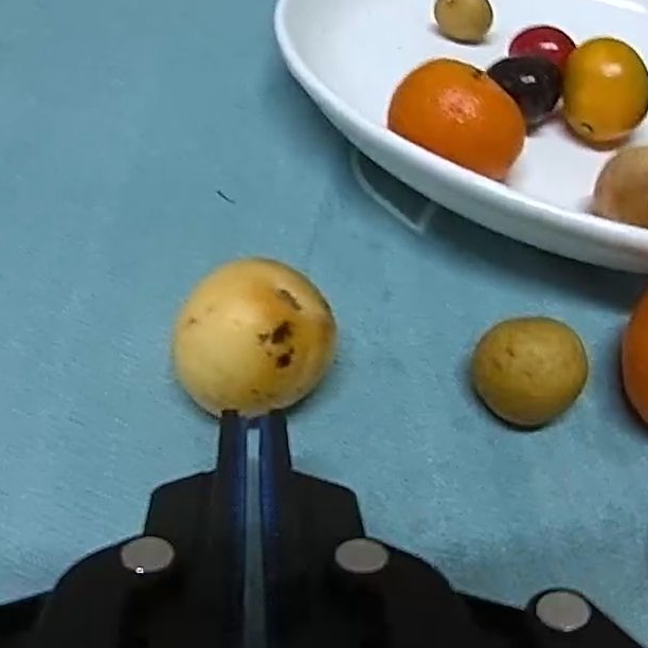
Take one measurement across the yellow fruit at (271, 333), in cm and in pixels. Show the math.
Physical size ≈ 3.8 cm
Opposite edges: (171, 351), (335, 322)
Size in pixels = √((335 - 171)² + (351 - 322)²) = 167 px
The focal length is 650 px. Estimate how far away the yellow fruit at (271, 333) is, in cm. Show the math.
Distance from the camera = focal length × physical size / size in pixels = 650 × 3.8 / 167 = 14.8 cm
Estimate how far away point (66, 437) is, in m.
0.150
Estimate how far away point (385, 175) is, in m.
0.217
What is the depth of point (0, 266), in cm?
19.1
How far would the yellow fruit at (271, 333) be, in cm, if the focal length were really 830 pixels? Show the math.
Distance from the camera = focal length × physical size / size in pixels = 830 × 3.8 / 167 = 18.9 cm
